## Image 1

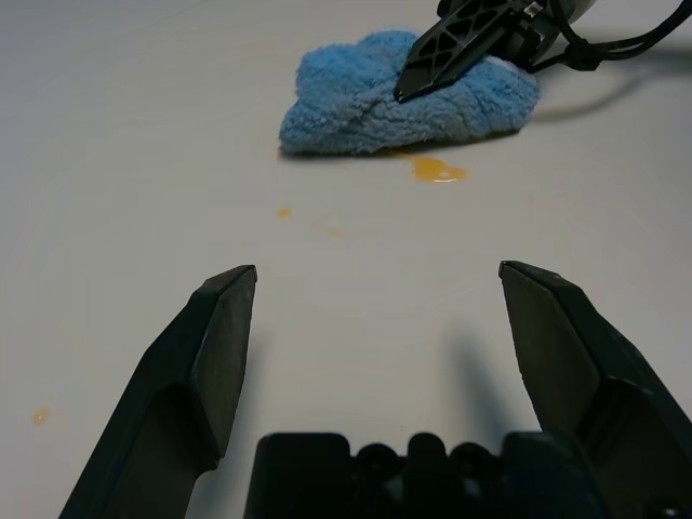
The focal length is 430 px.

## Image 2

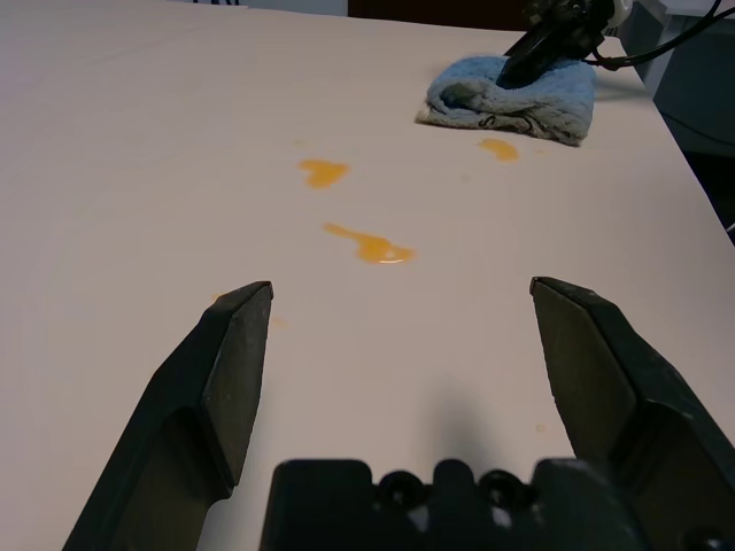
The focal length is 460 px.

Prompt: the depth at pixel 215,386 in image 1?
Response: About 86mm.

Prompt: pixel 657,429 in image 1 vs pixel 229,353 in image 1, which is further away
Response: Pixel 229,353 in image 1, I'd say.

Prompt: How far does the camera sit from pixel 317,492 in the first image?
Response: 58mm or so.

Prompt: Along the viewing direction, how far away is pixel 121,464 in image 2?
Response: Estimated at 62mm.

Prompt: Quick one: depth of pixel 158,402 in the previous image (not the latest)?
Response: Roughly 73mm.

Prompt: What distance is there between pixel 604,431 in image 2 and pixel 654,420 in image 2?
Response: About 11mm, straight-line.

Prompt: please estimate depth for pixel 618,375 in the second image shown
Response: 87mm from the camera.

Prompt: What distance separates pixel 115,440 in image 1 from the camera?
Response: It's 66mm away.

